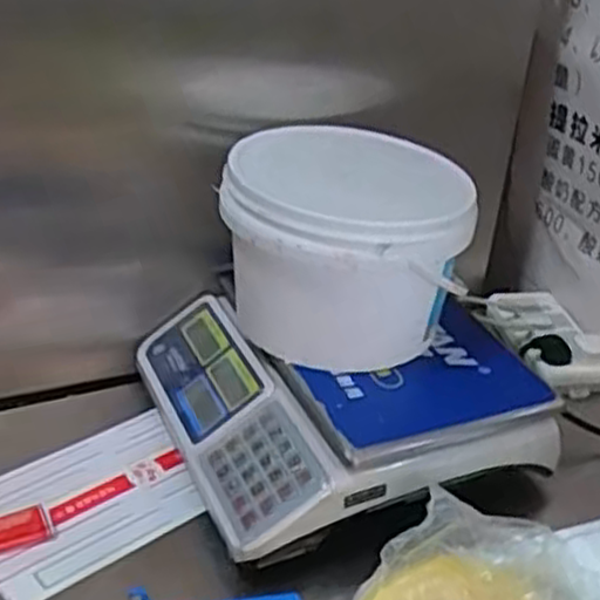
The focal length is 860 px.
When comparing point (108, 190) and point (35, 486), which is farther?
point (108, 190)

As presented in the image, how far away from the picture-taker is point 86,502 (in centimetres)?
79.8

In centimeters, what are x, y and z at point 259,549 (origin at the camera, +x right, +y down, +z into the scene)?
(-3.3, 20.5, 70.5)

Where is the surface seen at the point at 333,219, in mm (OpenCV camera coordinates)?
(28, -67, 725)

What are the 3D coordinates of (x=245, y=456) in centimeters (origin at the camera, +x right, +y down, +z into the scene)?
(-4.8, 13.9, 76.8)

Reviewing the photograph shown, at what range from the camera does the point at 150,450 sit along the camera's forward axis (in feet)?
2.858

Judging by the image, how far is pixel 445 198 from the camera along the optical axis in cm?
75.2

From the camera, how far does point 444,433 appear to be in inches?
29.11

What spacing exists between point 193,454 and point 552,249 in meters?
0.572

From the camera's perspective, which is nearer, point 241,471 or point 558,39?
point 241,471

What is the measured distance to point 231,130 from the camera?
0.908m

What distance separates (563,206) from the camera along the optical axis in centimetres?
108.3

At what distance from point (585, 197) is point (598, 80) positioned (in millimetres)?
138

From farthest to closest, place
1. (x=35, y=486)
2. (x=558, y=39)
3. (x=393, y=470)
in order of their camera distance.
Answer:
1. (x=558, y=39)
2. (x=35, y=486)
3. (x=393, y=470)

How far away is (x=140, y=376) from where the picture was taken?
96.2 cm

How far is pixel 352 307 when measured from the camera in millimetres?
759

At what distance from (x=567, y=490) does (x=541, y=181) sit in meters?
0.408

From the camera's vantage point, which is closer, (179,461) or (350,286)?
(350,286)

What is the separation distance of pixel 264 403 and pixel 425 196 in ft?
0.789

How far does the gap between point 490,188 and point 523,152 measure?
6.3 cm

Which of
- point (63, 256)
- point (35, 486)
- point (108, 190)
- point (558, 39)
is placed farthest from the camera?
point (63, 256)

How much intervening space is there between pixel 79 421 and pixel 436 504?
43.8 cm

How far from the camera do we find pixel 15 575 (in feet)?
2.368
